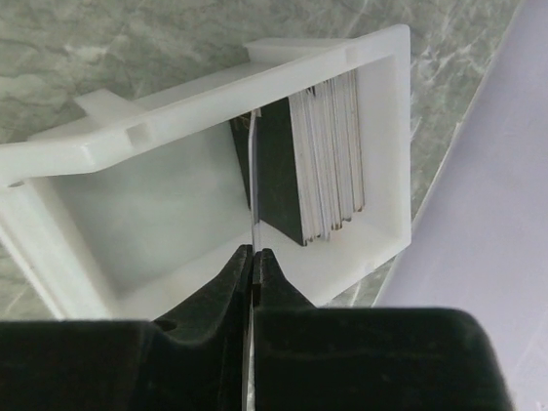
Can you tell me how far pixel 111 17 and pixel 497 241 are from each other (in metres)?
0.36

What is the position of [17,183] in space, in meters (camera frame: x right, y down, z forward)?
(-0.088, -0.008, 0.129)

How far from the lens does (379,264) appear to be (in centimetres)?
21.4

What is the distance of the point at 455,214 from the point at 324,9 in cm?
26.1

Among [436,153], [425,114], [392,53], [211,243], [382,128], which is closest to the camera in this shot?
[392,53]

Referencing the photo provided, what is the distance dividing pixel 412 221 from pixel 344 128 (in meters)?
0.21

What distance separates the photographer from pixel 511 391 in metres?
0.32

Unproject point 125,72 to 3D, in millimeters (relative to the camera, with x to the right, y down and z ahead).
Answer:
(-71, -63, 180)

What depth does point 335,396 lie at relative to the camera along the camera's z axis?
0.03 metres

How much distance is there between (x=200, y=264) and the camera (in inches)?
9.31

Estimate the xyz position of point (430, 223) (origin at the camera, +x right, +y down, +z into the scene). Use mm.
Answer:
(164, 18, 402)

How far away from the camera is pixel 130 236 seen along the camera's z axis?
20.8cm

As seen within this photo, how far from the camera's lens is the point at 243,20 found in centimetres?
20.4

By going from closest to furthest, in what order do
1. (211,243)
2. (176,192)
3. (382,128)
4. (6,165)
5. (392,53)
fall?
(6,165), (392,53), (382,128), (176,192), (211,243)

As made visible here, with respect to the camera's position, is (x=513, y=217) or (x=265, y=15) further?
(x=513, y=217)

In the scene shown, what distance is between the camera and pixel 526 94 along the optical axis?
1.223 feet

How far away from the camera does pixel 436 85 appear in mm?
311

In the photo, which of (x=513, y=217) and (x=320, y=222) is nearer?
(x=320, y=222)

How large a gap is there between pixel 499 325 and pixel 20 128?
0.39 metres

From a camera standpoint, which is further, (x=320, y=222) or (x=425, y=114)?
(x=425, y=114)

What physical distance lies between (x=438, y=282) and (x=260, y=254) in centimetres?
31.7

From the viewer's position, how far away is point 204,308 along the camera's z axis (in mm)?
85

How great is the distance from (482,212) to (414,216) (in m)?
0.07
